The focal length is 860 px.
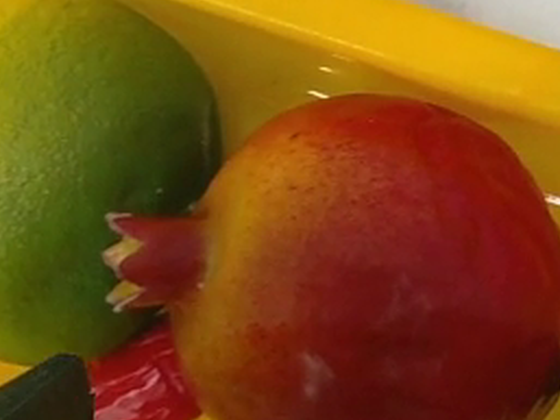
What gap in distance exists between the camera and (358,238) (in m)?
0.128

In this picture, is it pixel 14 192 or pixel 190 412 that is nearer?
pixel 14 192

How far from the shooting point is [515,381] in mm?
129

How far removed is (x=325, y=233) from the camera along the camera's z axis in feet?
0.424

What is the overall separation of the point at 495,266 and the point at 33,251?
0.254 feet

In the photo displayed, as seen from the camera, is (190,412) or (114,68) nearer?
(114,68)

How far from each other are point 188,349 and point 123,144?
0.125 feet

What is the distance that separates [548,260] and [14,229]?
88 mm

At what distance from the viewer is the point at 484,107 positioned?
0.452 feet

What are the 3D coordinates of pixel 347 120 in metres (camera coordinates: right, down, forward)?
(0.011, -0.014, 0.138)

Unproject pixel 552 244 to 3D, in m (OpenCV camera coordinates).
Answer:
(0.045, 0.006, 0.137)

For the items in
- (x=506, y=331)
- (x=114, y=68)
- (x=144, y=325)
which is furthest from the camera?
(x=144, y=325)

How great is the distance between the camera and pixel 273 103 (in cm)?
18.9

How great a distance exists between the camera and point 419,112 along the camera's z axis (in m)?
0.139

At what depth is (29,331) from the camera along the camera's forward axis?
0.158 m

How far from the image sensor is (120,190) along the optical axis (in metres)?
0.154

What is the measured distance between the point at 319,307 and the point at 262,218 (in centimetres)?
1.7

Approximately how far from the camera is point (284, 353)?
0.427 ft

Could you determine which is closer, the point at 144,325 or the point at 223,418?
the point at 223,418

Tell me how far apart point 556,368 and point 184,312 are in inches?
2.43

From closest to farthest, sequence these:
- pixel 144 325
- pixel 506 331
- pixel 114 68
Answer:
pixel 506 331 < pixel 114 68 < pixel 144 325

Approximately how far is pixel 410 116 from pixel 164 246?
0.045 meters

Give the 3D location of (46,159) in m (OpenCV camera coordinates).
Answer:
(-0.038, -0.008, 0.147)
